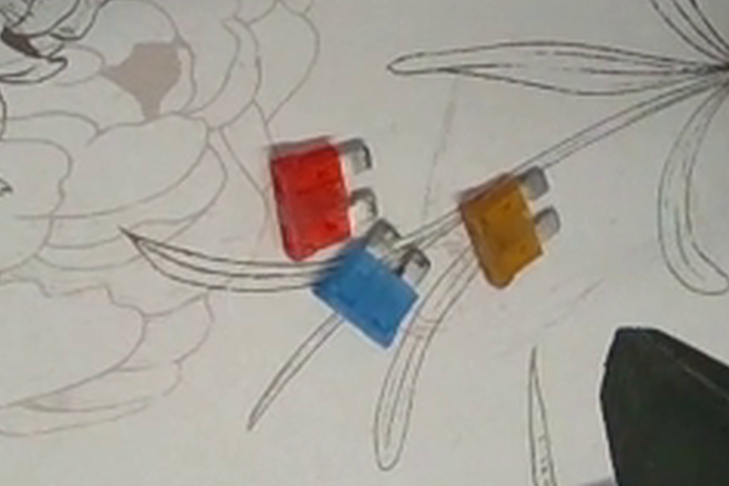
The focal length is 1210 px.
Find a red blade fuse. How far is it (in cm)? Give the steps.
Pixel: (321, 207)
Opposite edges: (319, 142), (326, 246)
Span in pixels = √((326 − 319)² + (246 − 142)²) = 104 px
Actual span ≈ 1.9 cm
Distance = focal length × actual span ÷ span in pixels = 1210 × 1.9 ÷ 104 = 22.1 cm
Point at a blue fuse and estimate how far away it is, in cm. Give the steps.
Pixel: (370, 284)
Opposite edges: (349, 319), (404, 252)
Span in pixels = √((404 − 349)² + (319 − 252)²) = 87 px
Actual span ≈ 1.7 cm
Distance = focal length × actual span ÷ span in pixels = 1210 × 1.7 ÷ 87 = 23.6 cm
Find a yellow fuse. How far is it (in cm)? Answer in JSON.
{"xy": [505, 232], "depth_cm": 23.5}
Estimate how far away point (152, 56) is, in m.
0.20
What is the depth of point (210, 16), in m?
0.20
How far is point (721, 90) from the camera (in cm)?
24.9
